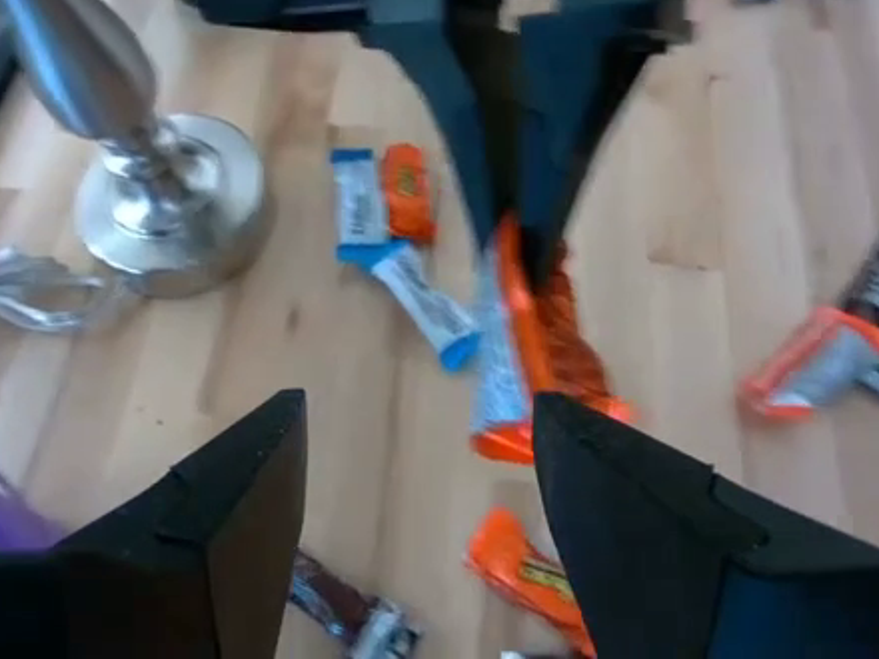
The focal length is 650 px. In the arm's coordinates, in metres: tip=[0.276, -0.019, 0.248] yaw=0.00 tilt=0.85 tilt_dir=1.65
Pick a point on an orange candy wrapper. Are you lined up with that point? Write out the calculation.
Orange candy wrapper: at (524, 576)
Where the gripper would land if it went straight down: (431, 575)
Offset right in the image ≈ 0.044 m
Offset up in the image ≈ -0.003 m
Image right, in the arm's axes = (cos(yaw), sin(yaw)) = (cos(0.00), sin(0.00)) = (1.000, 0.000)
Image up, in the arm's axes = (-sin(yaw), cos(yaw)) = (0.000, 1.000)
Move = offset right * image right + offset up * image up = 0.044 * (1.000, 0.000) + (-0.003) * (0.000, 1.000) = (0.044, -0.003) m
Target = tip + move = (0.276, -0.019) + (0.044, -0.003) = (0.320, -0.022) m
Length of the move = sqrt(0.044^2 + (-0.003)^2) = 0.044 m
Lined up (within 0.02 m)? 0.044 >= 0.02, so no
